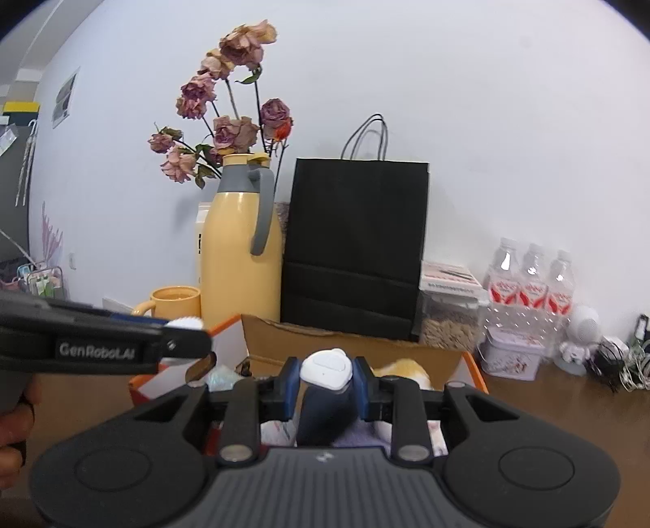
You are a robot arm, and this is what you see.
What's the camera depth reading for the dark blue pouch at x=323, y=418? Roughly is fine.

9 inches

The spot at x=258, y=46 further away than the tin at x=512, y=351?

nope

Could you check if the spot at x=322, y=271 is closer to the camera than 10 inches?

nope

Given 30 inches, is the spot at x=359, y=238 nearer the camera than that?

yep

